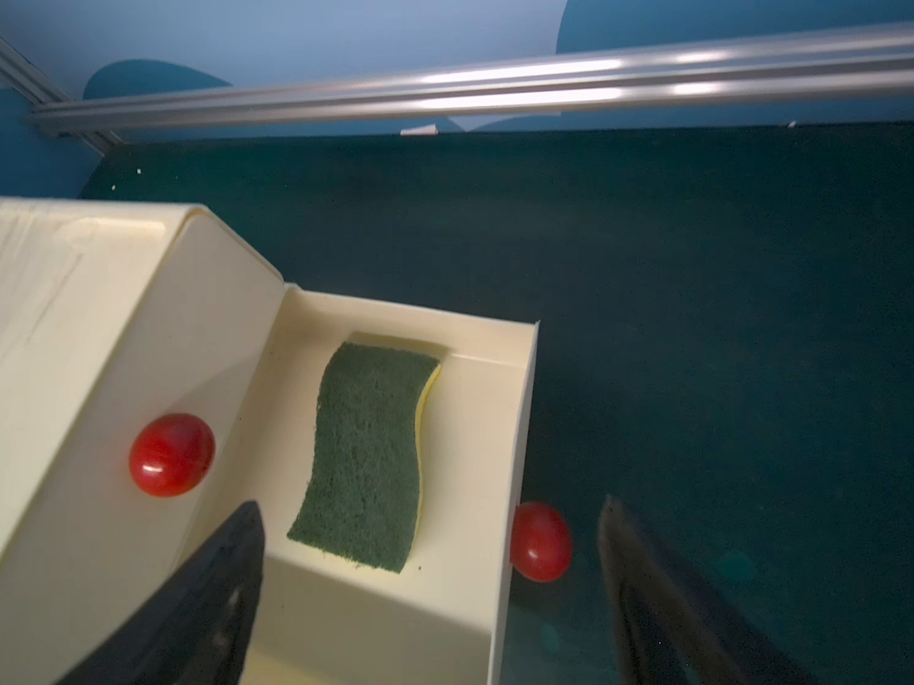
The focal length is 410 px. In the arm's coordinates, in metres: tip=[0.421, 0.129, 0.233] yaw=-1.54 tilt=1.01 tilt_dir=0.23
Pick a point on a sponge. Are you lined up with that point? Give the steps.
Sponge: pixel (362, 499)
Where the gripper would land if it went straight down: (495, 539)
Error right in the picture: about -0.080 m
Error up in the picture: about 0.019 m
Picture right, in the arm's axes = (cos(yaw), sin(yaw)) = (cos(-1.54), sin(-1.54)) = (0.031, -1.000)
Picture up, in the arm's axes = (-sin(yaw), cos(yaw)) = (1.000, 0.031)
Move = error right * picture right + error up * picture up = -0.080 * (0.031, -1.000) + 0.019 * (1.000, 0.031) = (0.017, 0.081) m
Target = tip + move = (0.421, 0.129) + (0.017, 0.081) = (0.438, 0.210) m
Length of the move = sqrt(0.017^2 + 0.081^2) = 0.083 m
Lined up (within 0.02 m)? 0.083 >= 0.02, so no
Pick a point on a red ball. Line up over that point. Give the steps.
Red ball: pixel (170, 457)
Where the gripper would land if it went straight down: (495, 539)
Error right in the picture: about -0.115 m
Error up in the picture: about 0.026 m
Picture right, in the arm's axes = (cos(yaw), sin(yaw)) = (cos(-1.54), sin(-1.54)) = (0.031, -1.000)
Picture up, in the arm's axes = (-sin(yaw), cos(yaw)) = (1.000, 0.031)
Move = error right * picture right + error up * picture up = -0.115 * (0.031, -1.000) + 0.026 * (1.000, 0.031) = (0.022, 0.116) m
Target = tip + move = (0.421, 0.129) + (0.022, 0.116) = (0.443, 0.245) m
Length of the move = sqrt(0.022^2 + 0.116^2) = 0.118 m
Lined up before moving (within 0.02 m)? 0.118 >= 0.02, so no
